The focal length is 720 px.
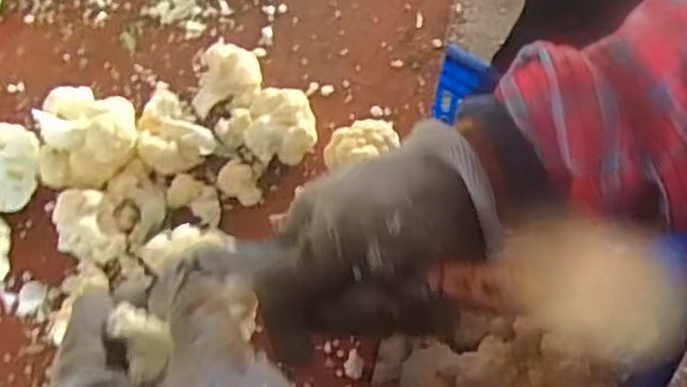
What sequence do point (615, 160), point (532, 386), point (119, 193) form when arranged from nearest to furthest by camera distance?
point (615, 160)
point (119, 193)
point (532, 386)

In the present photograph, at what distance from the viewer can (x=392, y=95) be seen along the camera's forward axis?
50.0 cm

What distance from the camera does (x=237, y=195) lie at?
0.46 metres

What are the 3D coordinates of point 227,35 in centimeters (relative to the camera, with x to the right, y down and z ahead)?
(-8.6, -11.7, 53.4)

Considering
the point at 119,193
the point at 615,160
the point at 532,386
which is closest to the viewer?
the point at 615,160

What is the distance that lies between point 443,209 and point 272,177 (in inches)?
7.23

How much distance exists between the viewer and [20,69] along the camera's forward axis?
536 millimetres

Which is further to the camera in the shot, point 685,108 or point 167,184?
point 167,184

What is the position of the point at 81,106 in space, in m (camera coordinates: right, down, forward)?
(-0.167, -0.055, 0.459)

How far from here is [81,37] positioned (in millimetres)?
546

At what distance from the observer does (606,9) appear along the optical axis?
0.56 m

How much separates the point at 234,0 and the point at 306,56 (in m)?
0.08

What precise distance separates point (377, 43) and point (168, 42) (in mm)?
155

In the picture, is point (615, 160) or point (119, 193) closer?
point (615, 160)

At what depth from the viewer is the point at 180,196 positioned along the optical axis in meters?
0.46

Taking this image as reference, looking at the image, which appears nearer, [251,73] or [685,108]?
[685,108]

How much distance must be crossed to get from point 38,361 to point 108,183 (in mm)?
114

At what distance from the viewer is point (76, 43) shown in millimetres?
543

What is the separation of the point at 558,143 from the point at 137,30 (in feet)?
1.16

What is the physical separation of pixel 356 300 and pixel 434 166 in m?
0.07

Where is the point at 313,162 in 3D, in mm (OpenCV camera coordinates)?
(-20, -21, 478)

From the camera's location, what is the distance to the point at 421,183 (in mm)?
314

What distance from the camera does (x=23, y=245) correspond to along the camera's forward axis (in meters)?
0.46
